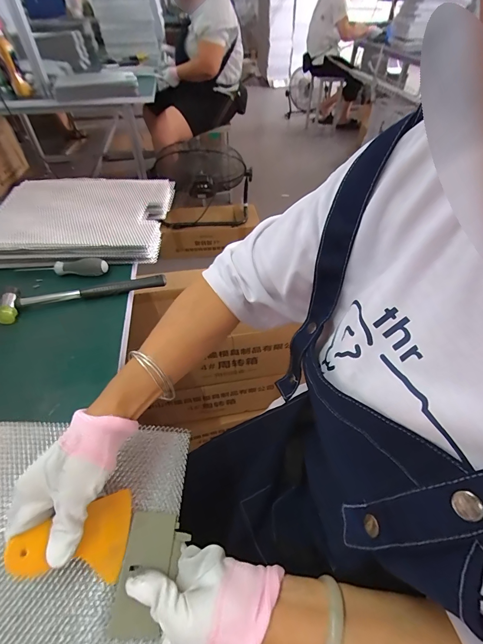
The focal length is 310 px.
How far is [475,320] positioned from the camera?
17.7cm

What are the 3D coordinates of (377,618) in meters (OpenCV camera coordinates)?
(0.107, 0.233, 0.245)

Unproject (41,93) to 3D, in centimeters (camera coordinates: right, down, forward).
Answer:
(-89.7, -102.8, 139.8)

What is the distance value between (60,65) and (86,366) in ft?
6.806

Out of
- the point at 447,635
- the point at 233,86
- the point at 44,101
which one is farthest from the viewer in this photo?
the point at 233,86

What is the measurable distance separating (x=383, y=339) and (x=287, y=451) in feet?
0.892

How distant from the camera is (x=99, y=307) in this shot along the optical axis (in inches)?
19.59

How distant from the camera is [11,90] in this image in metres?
1.454

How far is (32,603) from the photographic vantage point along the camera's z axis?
0.253 metres

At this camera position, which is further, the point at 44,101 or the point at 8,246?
the point at 44,101

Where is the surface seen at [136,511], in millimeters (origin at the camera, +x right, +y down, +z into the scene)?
(-100, 182, 298)

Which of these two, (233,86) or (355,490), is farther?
(233,86)

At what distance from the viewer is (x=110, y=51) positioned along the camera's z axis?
2.078 meters

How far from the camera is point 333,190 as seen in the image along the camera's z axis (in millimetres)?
253

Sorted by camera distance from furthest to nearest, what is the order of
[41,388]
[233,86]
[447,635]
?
[233,86], [41,388], [447,635]

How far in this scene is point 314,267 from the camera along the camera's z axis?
0.945ft

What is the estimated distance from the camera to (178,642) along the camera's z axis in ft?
0.752

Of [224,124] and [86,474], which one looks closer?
[86,474]

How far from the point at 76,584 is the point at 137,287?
1.239ft

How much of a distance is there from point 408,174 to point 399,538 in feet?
0.768

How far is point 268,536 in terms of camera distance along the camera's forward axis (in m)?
0.422

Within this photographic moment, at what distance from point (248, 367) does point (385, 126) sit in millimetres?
2462
